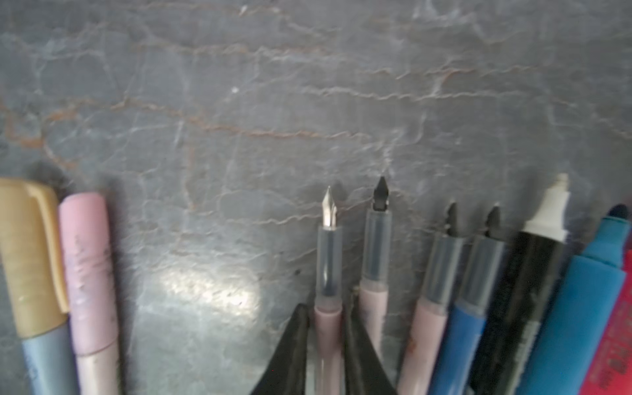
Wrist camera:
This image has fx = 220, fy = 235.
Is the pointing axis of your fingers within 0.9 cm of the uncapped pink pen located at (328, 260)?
No
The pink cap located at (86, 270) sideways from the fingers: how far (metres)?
0.089 left
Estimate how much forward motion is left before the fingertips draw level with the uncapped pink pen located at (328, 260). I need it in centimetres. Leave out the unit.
0.8
